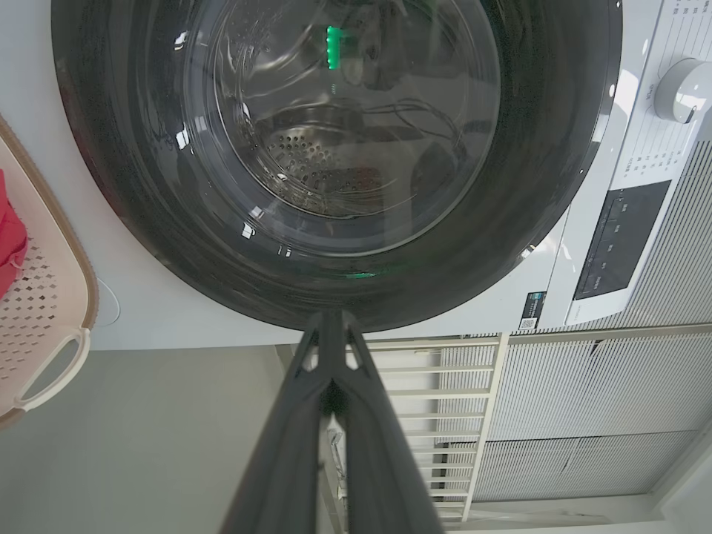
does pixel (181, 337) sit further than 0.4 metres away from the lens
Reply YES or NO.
YES.
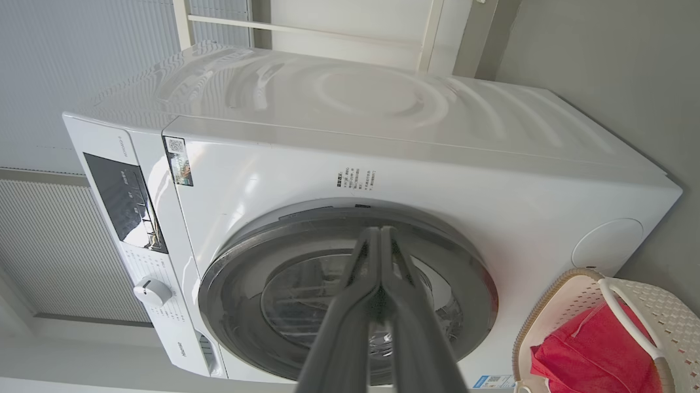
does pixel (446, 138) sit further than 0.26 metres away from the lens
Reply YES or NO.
YES.
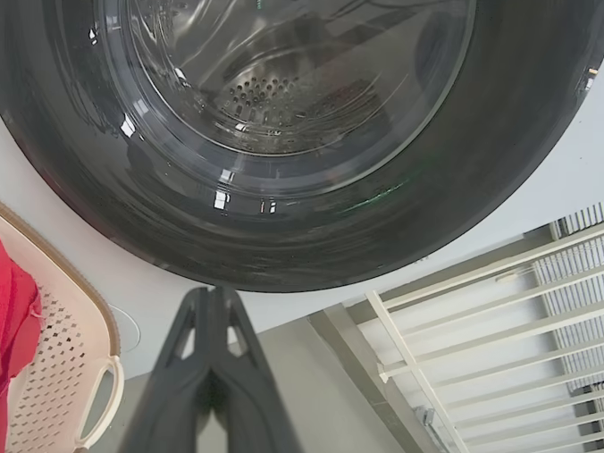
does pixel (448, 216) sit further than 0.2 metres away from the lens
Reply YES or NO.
YES.
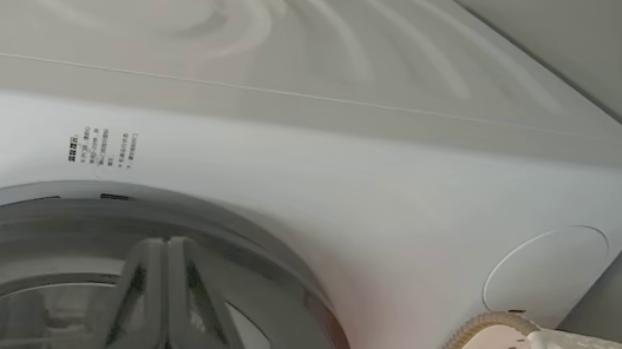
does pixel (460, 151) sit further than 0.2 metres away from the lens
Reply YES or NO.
YES.
